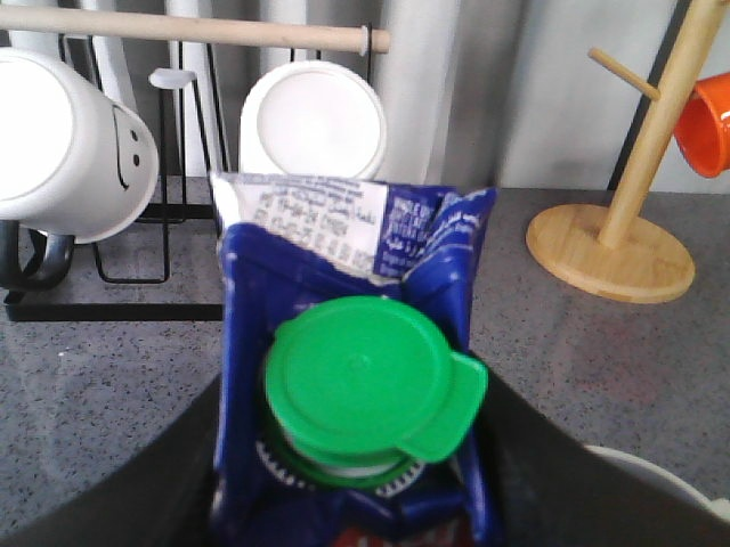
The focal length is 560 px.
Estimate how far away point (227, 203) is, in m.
0.093
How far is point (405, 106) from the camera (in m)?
0.513
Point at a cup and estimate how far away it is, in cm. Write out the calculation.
Pixel: (703, 124)
Endpoints: (702, 80), (702, 174)
Apparent size = 174 - 80 = 94 px
Real size ≈ 6.8 cm
Distance from the camera = focal length * real size / apparent size = 560 * 6.8 / 94 = 40.5 cm
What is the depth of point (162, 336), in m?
0.358
